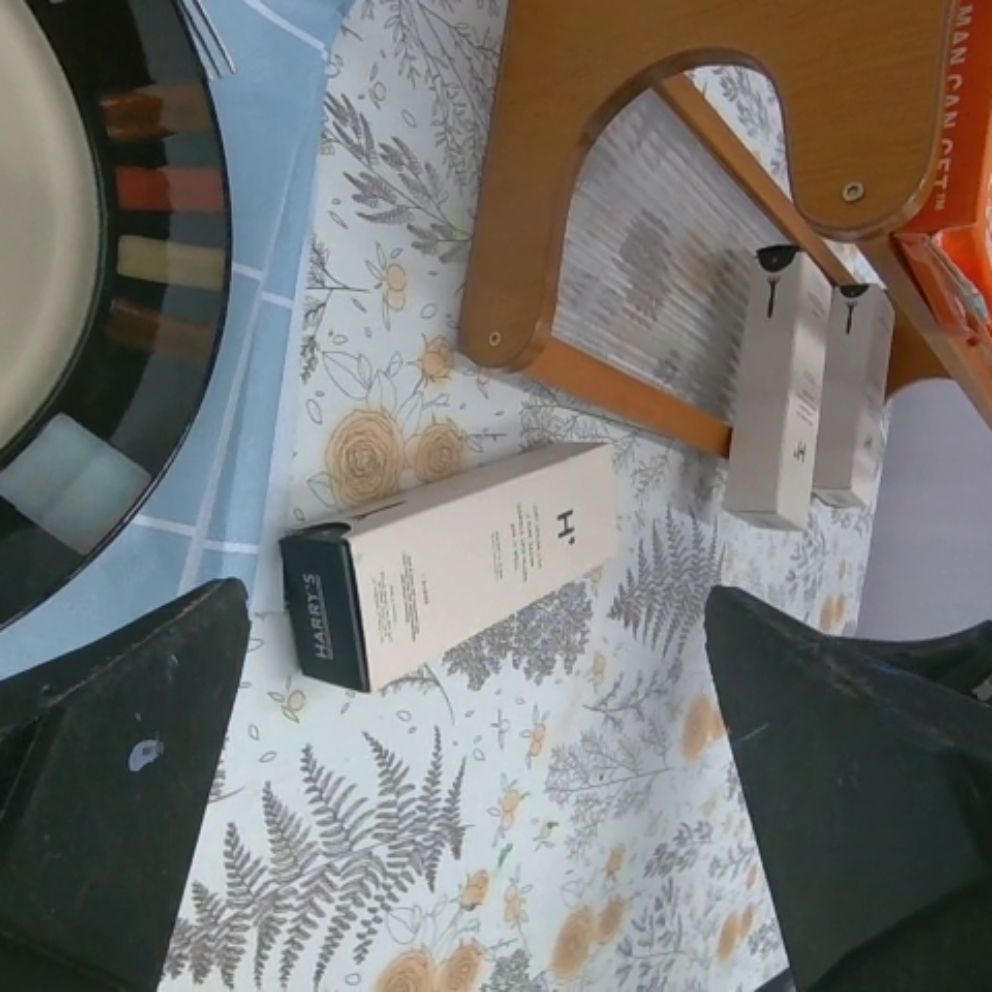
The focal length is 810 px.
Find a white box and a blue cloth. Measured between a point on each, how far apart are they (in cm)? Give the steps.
White box: at (776, 418), depth: about 48.1 cm
Blue cloth: at (205, 525), depth: about 24.6 cm
Gap in the image plane: about 26.5 cm
Depth gap = 48.1 - 24.6 = 23.5 cm
Straight-line distance = sqrt(gap in the image plane^2 + depth gap^2) = sqrt(26.5^2 + 23.5^2) = 35.4 cm
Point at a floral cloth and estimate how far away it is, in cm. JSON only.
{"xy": [509, 821], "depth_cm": 40.5}
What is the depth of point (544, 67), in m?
0.327
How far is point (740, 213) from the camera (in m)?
0.536
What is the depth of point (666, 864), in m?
0.550
